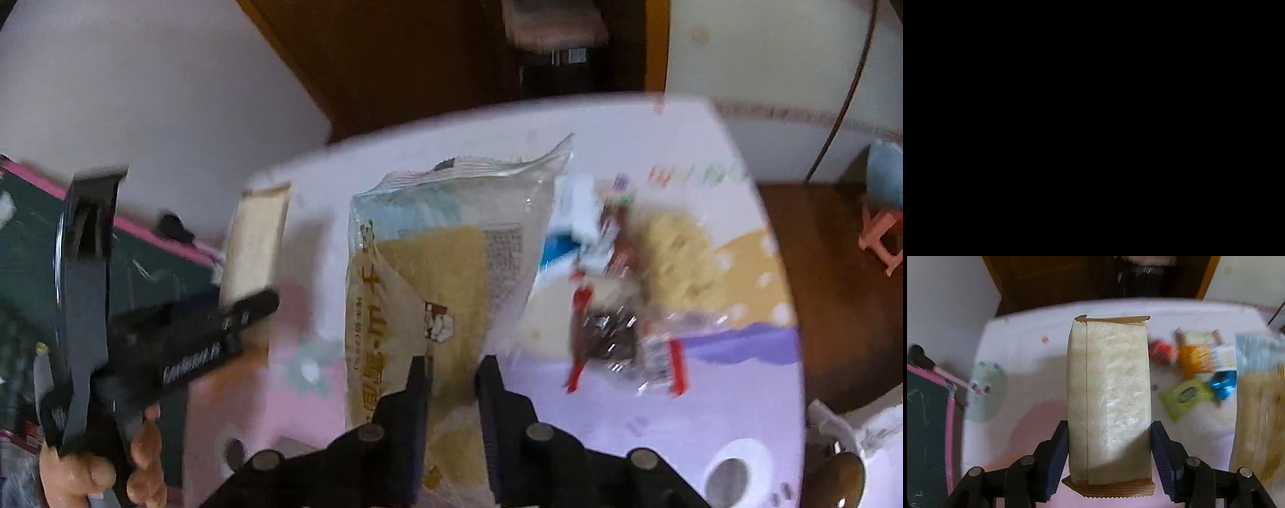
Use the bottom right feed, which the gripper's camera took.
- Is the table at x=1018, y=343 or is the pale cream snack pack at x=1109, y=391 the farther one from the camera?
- the table
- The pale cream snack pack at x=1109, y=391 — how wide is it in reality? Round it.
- 0.05 metres
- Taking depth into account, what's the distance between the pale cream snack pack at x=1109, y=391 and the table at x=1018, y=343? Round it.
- 0.26 metres
